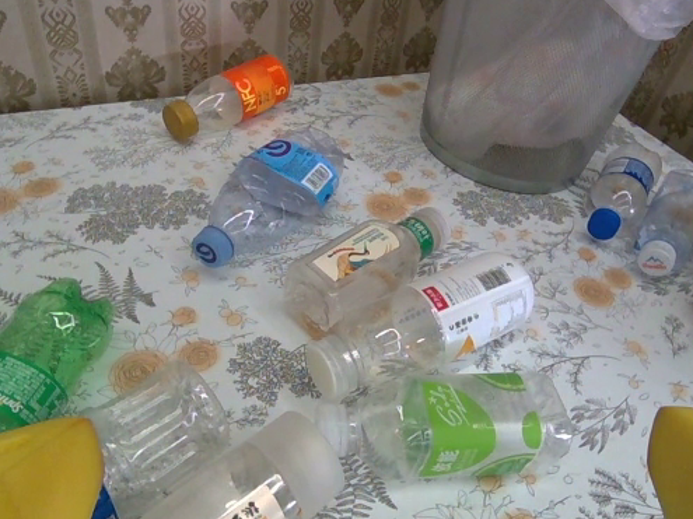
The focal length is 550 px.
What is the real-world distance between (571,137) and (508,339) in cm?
25.2

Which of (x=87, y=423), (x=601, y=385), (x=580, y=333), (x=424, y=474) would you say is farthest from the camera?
(x=580, y=333)

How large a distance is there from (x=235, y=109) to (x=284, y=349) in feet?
1.020

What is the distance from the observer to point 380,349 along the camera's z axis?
0.376 m

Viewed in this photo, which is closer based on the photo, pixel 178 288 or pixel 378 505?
pixel 378 505

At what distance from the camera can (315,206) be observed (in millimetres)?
512

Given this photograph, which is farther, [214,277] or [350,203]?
[350,203]

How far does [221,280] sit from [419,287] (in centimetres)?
17.1

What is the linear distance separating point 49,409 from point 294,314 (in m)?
0.186

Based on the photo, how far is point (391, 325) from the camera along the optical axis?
38.5 centimetres

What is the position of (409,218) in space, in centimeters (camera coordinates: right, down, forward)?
(5.6, -3.6, 48.2)

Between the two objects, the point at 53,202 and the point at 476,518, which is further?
the point at 53,202

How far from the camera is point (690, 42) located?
763mm

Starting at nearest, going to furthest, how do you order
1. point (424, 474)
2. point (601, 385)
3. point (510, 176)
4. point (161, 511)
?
point (161, 511)
point (424, 474)
point (601, 385)
point (510, 176)

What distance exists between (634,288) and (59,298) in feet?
1.645

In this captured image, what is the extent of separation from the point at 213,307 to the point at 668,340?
1.318 ft

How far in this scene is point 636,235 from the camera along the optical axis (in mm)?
569

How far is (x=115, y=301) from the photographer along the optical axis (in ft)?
1.422

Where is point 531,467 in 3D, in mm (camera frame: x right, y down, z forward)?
(129, 145, 379)

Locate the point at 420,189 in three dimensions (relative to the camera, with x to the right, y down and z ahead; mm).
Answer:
(82, -77, 599)

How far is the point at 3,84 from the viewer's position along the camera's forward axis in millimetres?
583

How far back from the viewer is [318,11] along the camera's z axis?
27.74 inches

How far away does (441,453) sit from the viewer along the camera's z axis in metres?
0.328
